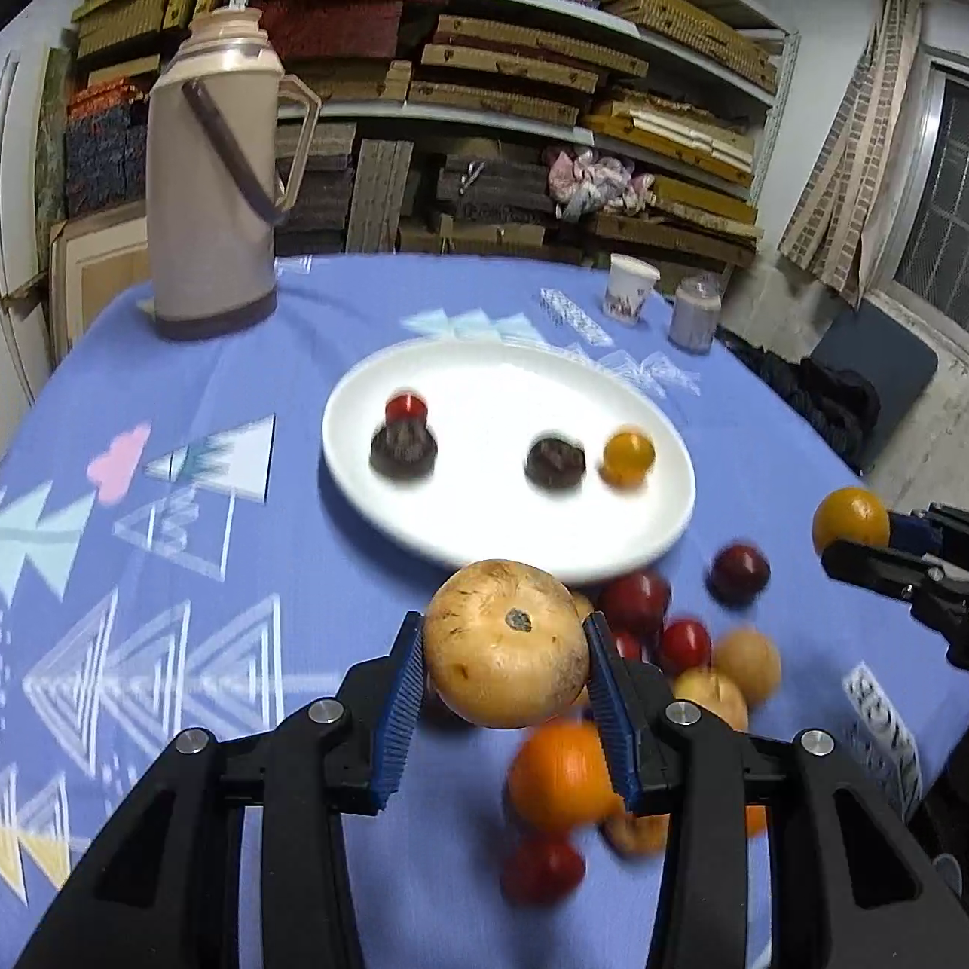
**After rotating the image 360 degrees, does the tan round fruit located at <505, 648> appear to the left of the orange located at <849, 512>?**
yes

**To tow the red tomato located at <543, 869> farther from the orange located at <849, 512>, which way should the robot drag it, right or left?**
left

